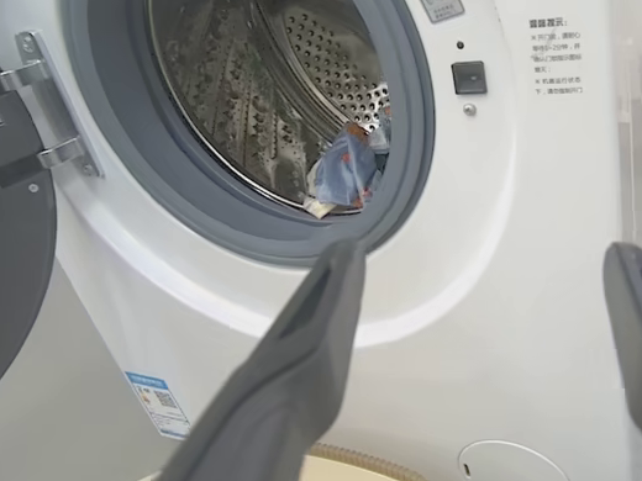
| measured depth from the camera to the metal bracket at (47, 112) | 57.5 cm |
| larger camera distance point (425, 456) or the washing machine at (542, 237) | point (425, 456) |
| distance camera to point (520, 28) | 31.7 cm |
